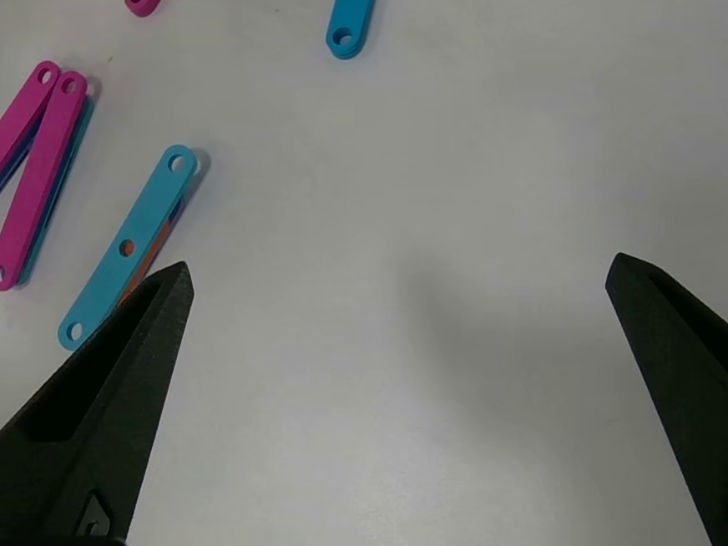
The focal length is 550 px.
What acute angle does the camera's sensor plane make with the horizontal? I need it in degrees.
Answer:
19
